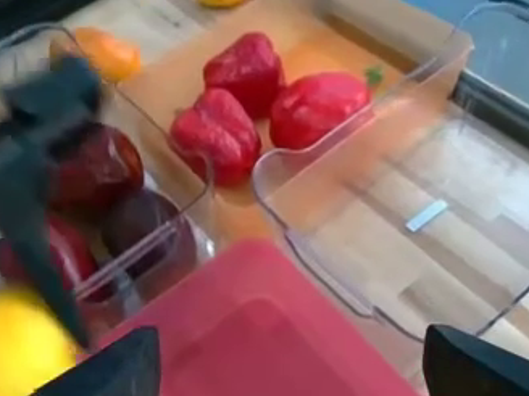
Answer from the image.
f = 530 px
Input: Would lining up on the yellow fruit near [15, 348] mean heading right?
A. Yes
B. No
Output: B. No
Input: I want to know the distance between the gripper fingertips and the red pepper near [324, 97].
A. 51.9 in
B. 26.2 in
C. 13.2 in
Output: C. 13.2 in
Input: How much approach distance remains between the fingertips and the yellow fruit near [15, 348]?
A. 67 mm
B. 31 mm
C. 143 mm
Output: A. 67 mm
